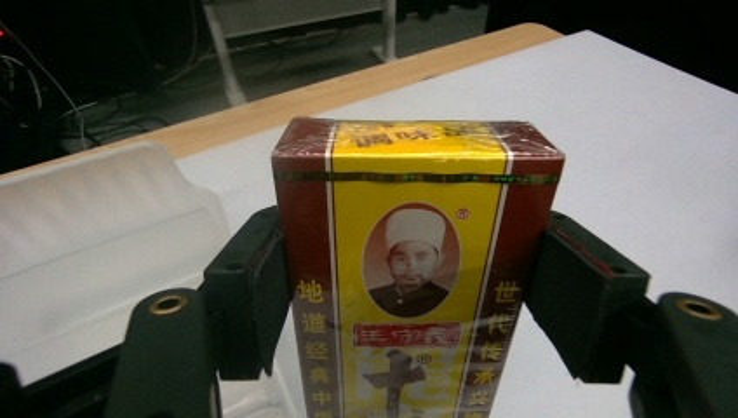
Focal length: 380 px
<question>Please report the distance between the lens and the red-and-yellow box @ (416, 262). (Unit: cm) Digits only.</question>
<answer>8.6</answer>
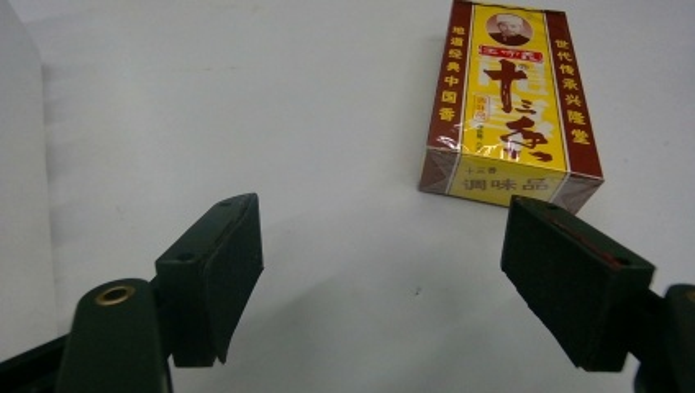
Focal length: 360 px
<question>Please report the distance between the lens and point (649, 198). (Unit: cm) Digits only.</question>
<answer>13.9</answer>
